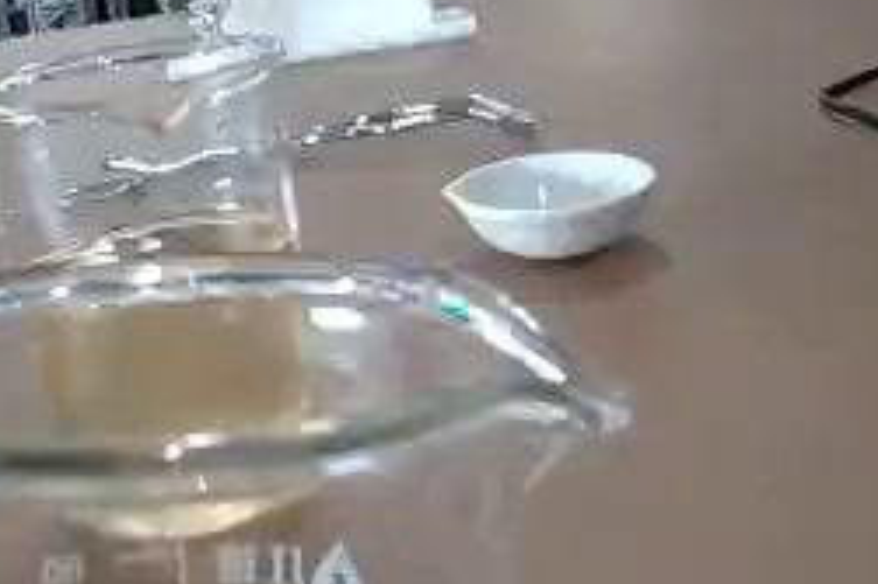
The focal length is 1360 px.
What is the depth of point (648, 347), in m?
0.36
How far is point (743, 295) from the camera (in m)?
0.39
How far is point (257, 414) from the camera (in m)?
0.16
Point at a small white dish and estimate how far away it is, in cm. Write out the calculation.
Pixel: (554, 208)
Edges: (452, 206), (641, 206)
Size in pixels = 641 - 452 = 189 px
Actual size ~ 6.0 cm
Depth = focal length * actual size / size in pixels = 1360 * 6.0 / 189 = 43.2 cm
